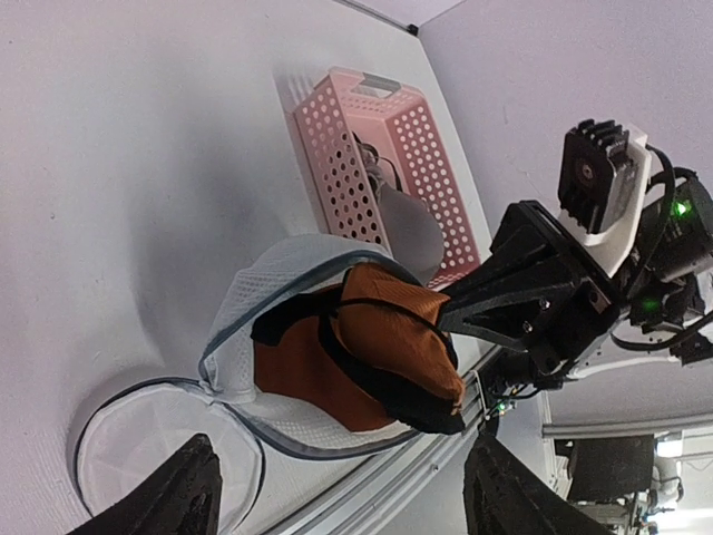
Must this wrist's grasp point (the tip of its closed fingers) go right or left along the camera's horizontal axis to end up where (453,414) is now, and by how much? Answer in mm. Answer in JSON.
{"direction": "right", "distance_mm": 49}

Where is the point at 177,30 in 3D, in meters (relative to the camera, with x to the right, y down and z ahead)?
(-0.194, -0.265, 0.351)

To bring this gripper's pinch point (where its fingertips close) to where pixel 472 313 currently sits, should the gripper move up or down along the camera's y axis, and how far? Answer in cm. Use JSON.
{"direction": "up", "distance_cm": 2.6}

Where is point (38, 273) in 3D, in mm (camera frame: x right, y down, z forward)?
(-237, 9, 225)

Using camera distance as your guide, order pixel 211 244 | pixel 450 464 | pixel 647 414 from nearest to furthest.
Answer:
pixel 211 244 → pixel 450 464 → pixel 647 414

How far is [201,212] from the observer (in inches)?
13.36

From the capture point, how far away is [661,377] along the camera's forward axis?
0.601 m

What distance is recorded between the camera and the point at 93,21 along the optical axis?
27.8cm

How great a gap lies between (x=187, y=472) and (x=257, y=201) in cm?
33.9

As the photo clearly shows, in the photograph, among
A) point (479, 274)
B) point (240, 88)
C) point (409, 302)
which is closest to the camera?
point (409, 302)

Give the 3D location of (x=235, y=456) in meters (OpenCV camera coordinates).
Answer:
(-0.102, 0.177, 0.306)

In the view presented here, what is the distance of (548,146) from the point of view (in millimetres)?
700

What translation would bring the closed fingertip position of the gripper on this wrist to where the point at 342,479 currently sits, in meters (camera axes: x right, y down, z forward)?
(-0.004, 0.193, 0.289)

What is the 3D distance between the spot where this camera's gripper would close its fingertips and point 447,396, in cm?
7.9

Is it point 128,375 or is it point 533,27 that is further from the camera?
point 533,27

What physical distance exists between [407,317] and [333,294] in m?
0.040

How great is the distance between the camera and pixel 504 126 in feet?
2.483

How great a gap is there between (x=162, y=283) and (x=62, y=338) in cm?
9.9

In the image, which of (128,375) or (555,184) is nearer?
(128,375)

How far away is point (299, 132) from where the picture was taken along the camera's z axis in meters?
0.451

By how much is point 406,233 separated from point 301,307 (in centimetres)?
27.6

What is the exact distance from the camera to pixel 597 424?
2.307 ft

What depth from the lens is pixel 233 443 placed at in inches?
12.15

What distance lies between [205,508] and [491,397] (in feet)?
2.052

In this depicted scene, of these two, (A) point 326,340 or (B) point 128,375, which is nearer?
(A) point 326,340

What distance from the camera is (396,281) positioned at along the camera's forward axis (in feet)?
0.593

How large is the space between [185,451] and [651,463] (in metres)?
2.279
